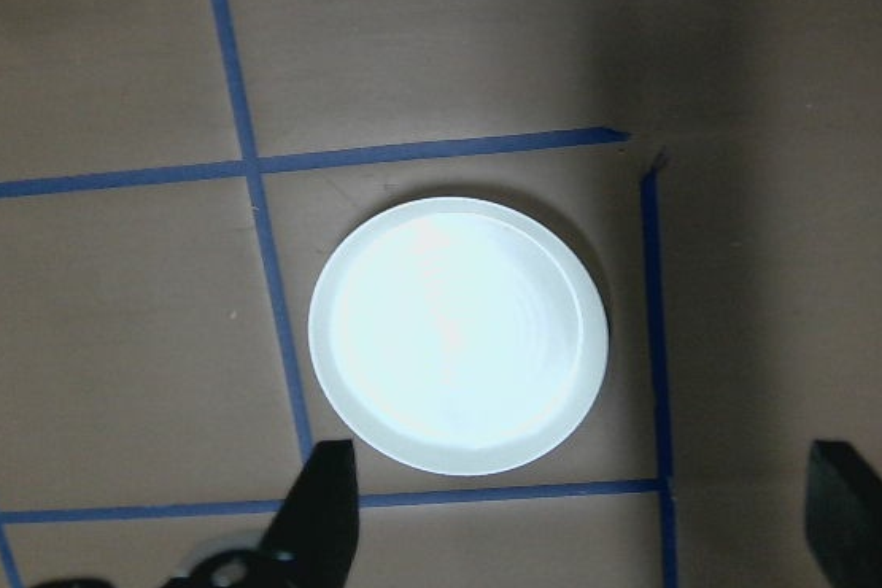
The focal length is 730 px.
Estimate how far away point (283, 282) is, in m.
0.467
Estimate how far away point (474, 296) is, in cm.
45.8
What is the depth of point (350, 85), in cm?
43.2
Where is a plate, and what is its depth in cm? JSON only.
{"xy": [460, 321], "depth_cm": 46.3}
